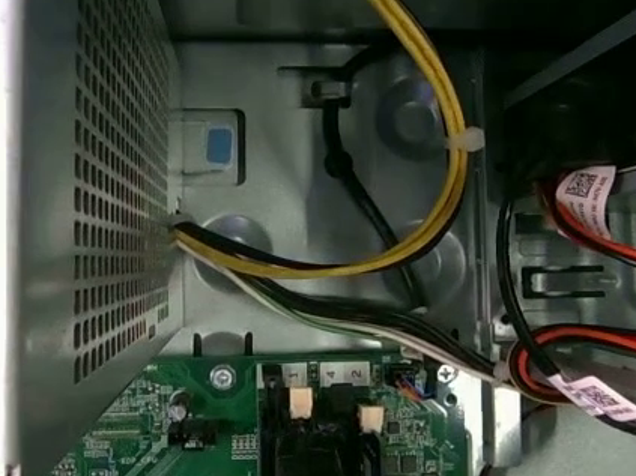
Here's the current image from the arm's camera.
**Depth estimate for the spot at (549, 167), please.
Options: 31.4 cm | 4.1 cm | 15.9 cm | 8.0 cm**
15.9 cm

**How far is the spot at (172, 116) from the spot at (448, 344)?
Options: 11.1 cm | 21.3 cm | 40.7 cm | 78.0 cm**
11.1 cm

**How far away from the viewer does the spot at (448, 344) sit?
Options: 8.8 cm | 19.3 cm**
19.3 cm

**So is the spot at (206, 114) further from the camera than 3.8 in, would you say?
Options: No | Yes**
Yes

